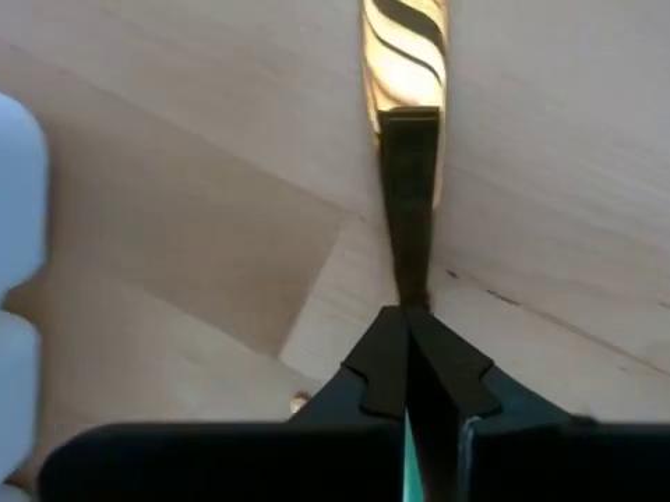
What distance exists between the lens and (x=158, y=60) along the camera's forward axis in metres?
0.125

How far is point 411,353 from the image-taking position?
84mm

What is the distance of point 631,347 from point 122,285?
0.143 metres

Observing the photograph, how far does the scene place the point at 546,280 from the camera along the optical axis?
114 mm

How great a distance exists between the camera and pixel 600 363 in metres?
0.114

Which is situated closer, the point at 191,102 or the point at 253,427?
the point at 253,427

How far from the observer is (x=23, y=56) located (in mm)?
133

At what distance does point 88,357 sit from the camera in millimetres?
147

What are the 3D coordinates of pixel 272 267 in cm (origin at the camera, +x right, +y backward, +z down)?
(-1.7, -12.9, 0.4)

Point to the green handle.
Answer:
(409, 472)

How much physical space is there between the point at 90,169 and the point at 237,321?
60mm

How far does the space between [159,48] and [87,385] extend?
10.5cm

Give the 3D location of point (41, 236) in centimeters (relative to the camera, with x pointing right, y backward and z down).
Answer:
(-8.1, -13.2, -0.4)

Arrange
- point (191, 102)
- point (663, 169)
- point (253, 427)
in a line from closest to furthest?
1. point (253, 427)
2. point (663, 169)
3. point (191, 102)

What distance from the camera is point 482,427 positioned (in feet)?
0.193

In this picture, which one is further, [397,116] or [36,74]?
[36,74]

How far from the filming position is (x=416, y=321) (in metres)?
0.093

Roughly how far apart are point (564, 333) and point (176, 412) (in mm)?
116
